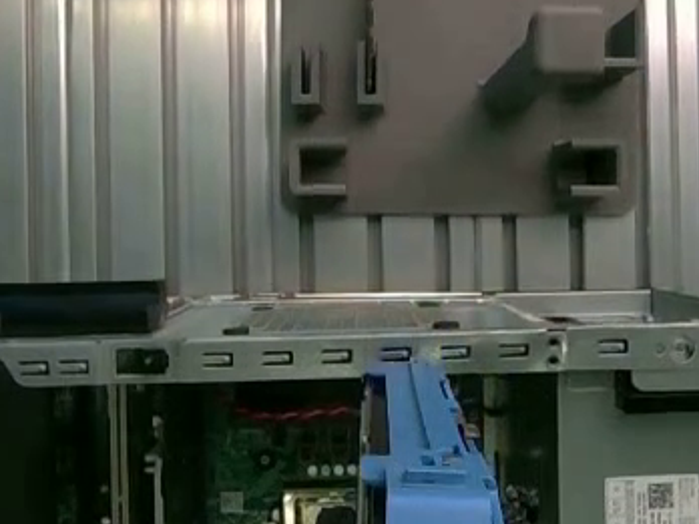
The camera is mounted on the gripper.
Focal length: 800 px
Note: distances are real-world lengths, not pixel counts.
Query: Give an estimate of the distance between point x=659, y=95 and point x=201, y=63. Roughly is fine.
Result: 27 cm
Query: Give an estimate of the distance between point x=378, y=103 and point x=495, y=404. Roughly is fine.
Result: 18 cm
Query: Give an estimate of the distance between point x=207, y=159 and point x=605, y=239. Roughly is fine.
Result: 24 cm
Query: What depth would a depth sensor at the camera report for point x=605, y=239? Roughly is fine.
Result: 47 cm
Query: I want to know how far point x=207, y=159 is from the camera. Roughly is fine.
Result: 46 cm
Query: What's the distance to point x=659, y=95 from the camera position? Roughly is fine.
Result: 46 cm
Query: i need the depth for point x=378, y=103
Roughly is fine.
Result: 43 cm
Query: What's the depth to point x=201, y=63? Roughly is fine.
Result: 46 cm
